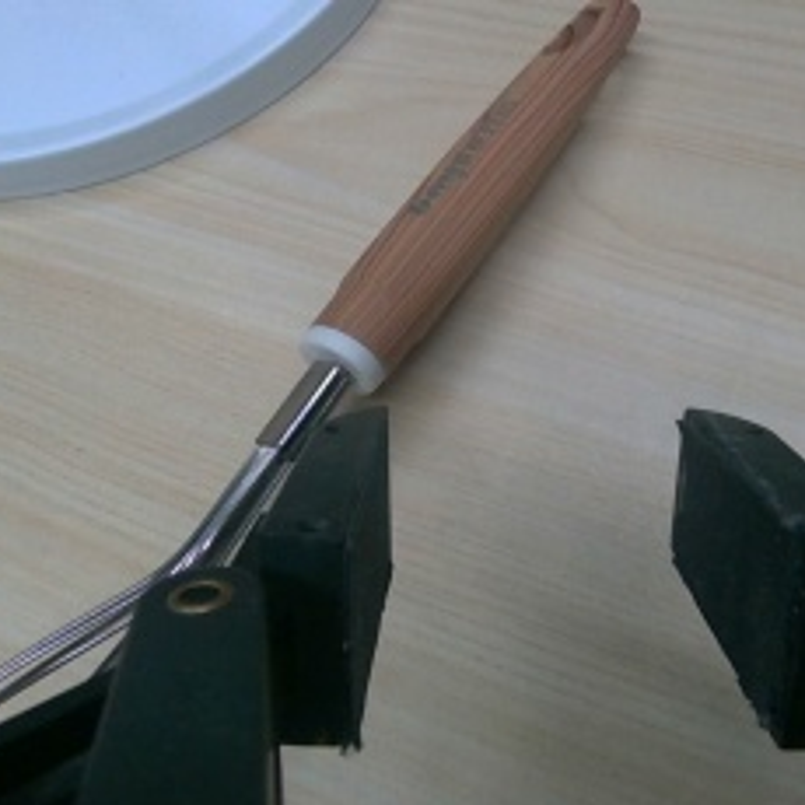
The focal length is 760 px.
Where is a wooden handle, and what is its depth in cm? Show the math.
Pixel: (425, 253)
Opposite edges: (444, 159), (513, 212)
Size in the image = √((513 - 444)² + (212 - 159)²) = 87 px
Actual size ≈ 1.9 cm
Distance = focal length × actual size / size in the image = 760 × 1.9 / 87 = 16.6 cm
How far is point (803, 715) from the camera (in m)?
0.073
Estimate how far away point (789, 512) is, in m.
0.073
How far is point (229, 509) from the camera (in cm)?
14.7
